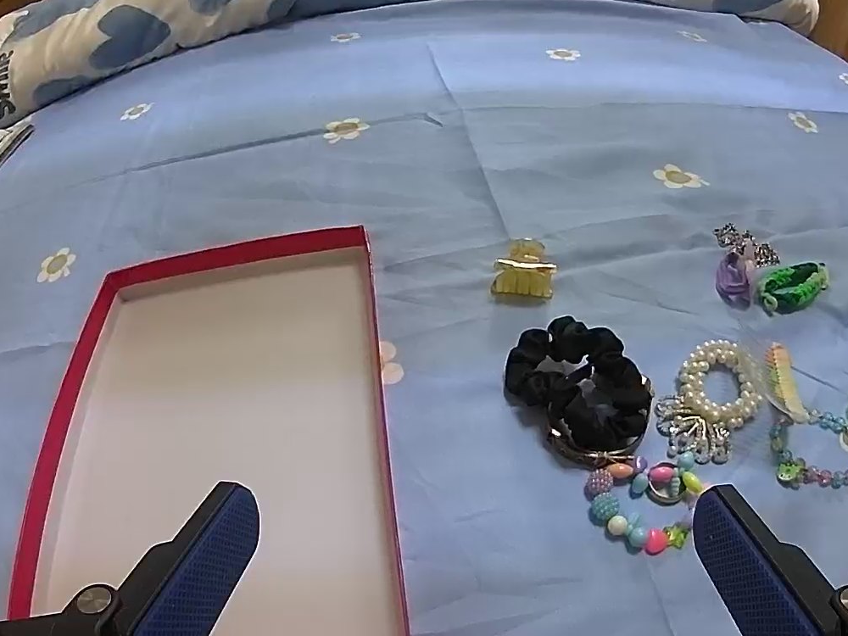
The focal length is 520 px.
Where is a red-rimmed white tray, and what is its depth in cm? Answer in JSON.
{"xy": [214, 365], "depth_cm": 30.4}
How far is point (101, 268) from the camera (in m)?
0.365
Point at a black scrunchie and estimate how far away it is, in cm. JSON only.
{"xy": [554, 391], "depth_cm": 27.0}
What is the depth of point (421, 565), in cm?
22.6
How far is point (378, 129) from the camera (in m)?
0.490
